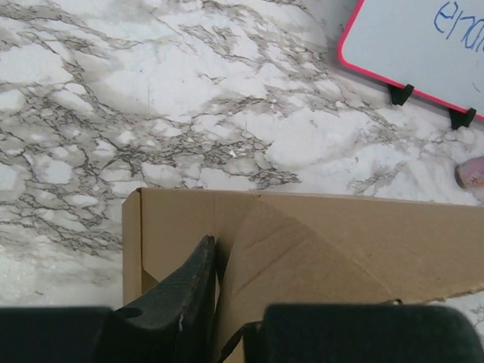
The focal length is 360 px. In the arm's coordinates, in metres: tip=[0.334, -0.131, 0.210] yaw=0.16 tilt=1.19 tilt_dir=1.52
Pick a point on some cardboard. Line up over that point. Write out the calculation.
Cardboard: at (314, 248)
Spot straight below the gripper: (228, 244)
Error right in the picture ≈ -0.003 m
Error up in the picture ≈ -0.009 m
Picture right, in the arm's axes = (cos(yaw), sin(yaw)) = (cos(0.16), sin(0.16)) = (0.987, 0.159)
Picture up, in the arm's axes = (-sin(yaw), cos(yaw)) = (-0.159, 0.987)
Move = error right * picture right + error up * picture up = -0.003 * (0.987, 0.159) + (-0.009) * (-0.159, 0.987) = (-0.002, -0.009) m
Target = tip + move = (0.334, -0.131) + (-0.002, -0.009) = (0.332, -0.140) m
Distance to move = sqrt((-0.002)^2 + (-0.009)^2) = 0.009 m
Lined up already (within 0.02 m)? 0.009 < 0.02, so yes
